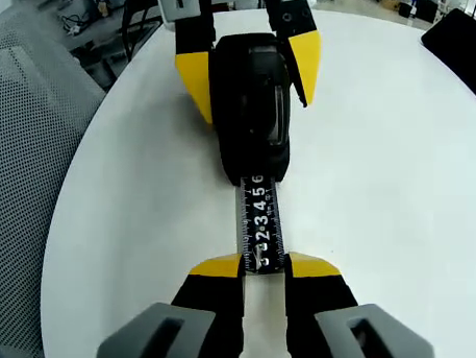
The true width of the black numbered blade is 2.2cm.
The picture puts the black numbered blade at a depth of 12.8cm.
